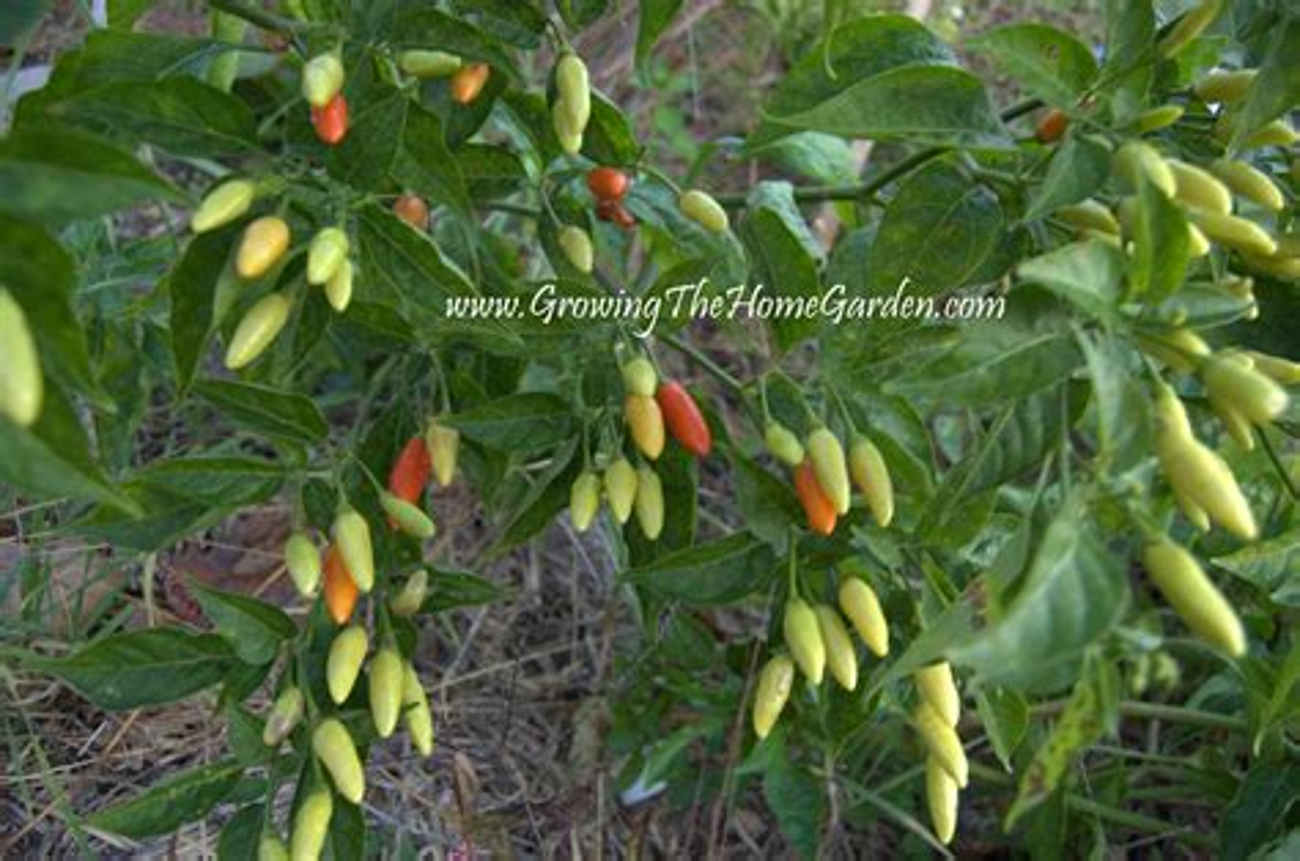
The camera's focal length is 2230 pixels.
Prompt: What's your best estimate of how long the unripe pepper at x=1194, y=596 is?
Response: roughly 3.8 cm

Prompt: For the green leaf at x=141, y=667 and the unripe pepper at x=1194, y=596, which is farther from the camera?
Response: the green leaf

Prompt: What's the unripe pepper at x=1194, y=596's width?
Response: roughly 1.2 cm

